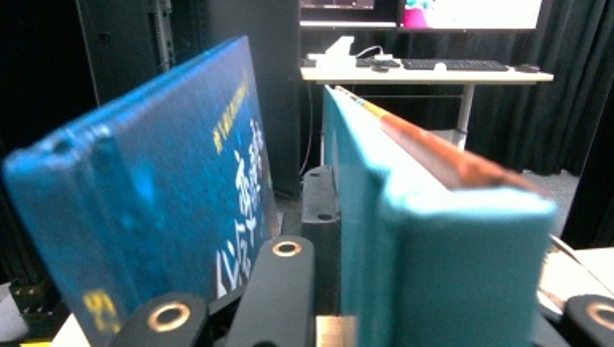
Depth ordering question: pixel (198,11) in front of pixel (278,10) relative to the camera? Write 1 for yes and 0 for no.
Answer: 0
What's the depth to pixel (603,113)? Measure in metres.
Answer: About 1.13 m.
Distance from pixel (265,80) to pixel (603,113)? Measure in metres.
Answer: approx 1.27 m
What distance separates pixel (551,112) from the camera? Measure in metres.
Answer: The camera is 2.12 m from pixel (551,112).
